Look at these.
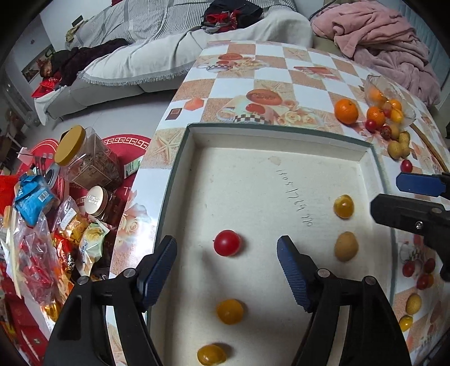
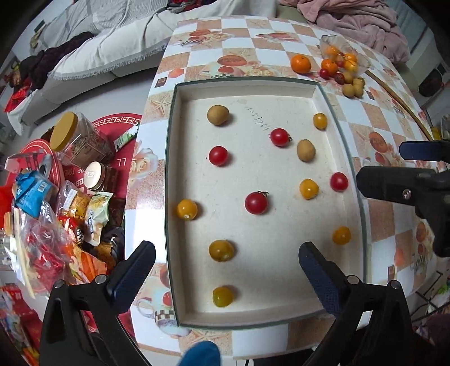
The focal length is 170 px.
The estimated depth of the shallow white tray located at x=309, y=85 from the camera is 201 mm.
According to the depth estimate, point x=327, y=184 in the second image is 190 mm from the camera.
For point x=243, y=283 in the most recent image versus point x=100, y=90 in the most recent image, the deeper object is point x=100, y=90 in the most recent image.
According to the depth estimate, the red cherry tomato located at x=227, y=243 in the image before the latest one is 128 mm from the camera.
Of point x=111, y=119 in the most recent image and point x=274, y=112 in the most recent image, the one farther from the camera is point x=111, y=119 in the most recent image.
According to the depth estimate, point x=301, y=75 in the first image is 252 mm from the camera.
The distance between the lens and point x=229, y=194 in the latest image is 191 mm.
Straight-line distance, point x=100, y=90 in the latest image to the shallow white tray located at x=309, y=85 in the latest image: 1600 mm.
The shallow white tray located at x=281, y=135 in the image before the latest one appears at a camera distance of 162 mm.
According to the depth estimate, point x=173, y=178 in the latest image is 183 mm from the camera.
